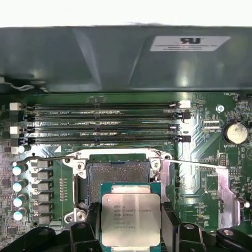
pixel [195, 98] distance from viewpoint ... 20 cm
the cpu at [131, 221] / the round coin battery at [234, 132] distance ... 13 cm
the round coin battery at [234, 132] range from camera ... 20 cm
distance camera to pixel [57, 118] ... 19 cm
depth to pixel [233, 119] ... 20 cm
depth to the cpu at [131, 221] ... 15 cm
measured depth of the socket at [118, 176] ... 19 cm
